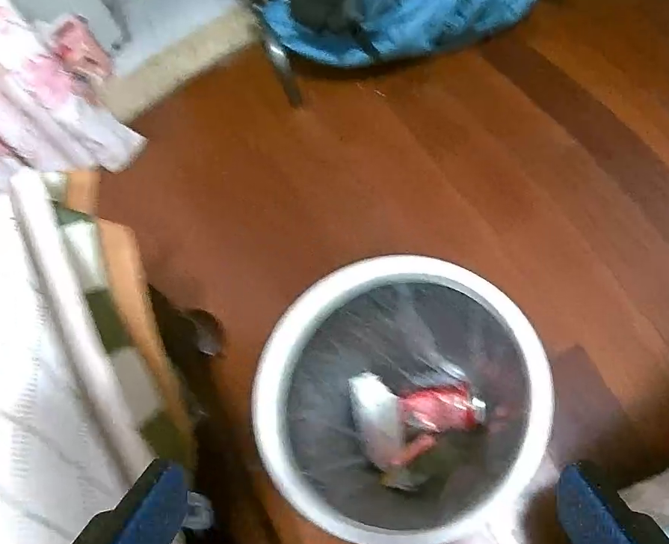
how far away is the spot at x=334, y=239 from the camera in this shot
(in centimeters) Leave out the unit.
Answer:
77.2
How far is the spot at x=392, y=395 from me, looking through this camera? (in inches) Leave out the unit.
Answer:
20.5
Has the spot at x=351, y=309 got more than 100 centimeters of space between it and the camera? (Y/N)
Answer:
N
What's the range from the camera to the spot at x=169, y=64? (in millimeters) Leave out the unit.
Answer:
1242
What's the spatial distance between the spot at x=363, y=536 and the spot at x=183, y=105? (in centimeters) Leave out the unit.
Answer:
108.7
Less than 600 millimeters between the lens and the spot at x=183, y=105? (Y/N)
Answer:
N
